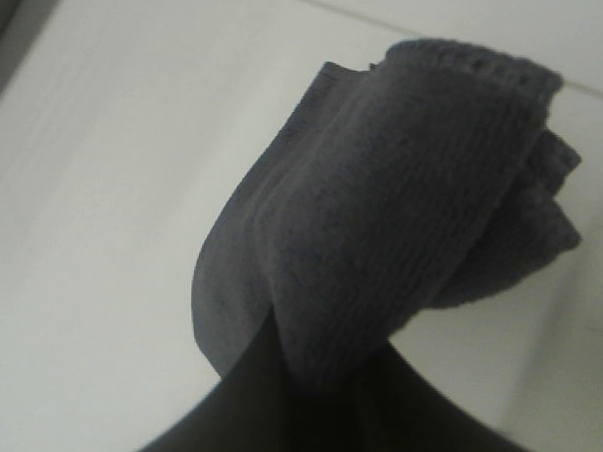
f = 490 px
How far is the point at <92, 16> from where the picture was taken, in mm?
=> 420 mm.
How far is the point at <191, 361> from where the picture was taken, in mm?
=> 355 mm.
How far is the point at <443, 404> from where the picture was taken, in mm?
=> 73 mm.
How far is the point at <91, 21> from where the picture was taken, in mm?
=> 419 mm.
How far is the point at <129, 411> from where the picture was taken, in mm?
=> 355 mm.
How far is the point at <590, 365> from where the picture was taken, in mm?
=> 318 mm.
